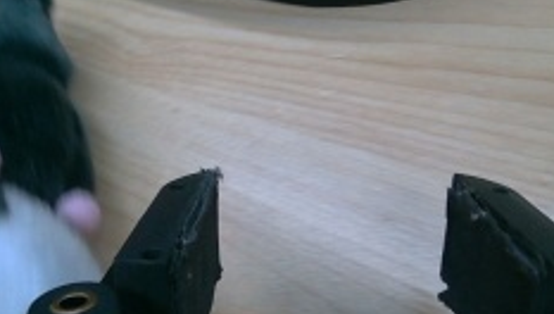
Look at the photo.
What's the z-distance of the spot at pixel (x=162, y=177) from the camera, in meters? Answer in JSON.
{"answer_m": 0.145}
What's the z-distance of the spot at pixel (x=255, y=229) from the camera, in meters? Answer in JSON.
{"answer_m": 0.132}
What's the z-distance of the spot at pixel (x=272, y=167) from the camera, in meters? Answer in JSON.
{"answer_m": 0.142}
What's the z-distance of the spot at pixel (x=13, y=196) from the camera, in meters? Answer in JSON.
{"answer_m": 0.087}
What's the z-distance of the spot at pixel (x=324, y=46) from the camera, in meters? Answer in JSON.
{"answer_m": 0.165}
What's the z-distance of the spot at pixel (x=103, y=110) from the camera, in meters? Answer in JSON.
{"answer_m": 0.163}
